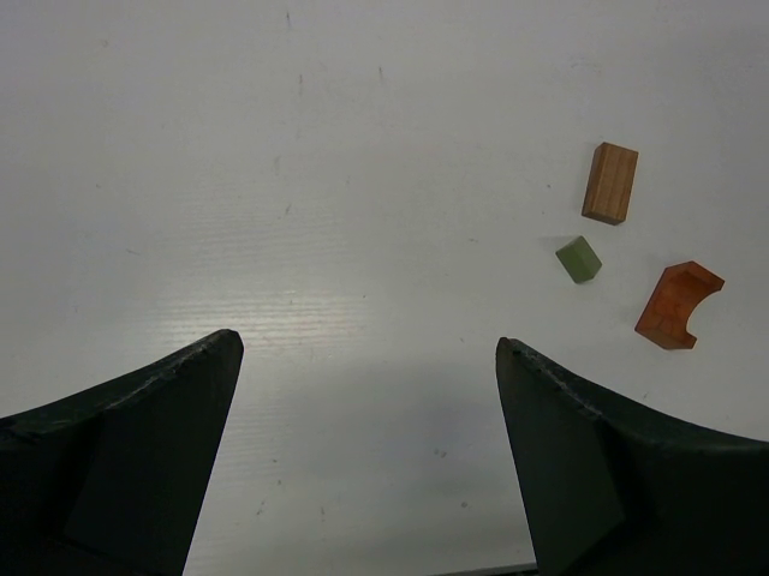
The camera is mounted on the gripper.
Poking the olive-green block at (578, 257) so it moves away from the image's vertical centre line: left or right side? left
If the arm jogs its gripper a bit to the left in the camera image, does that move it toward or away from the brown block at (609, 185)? away from
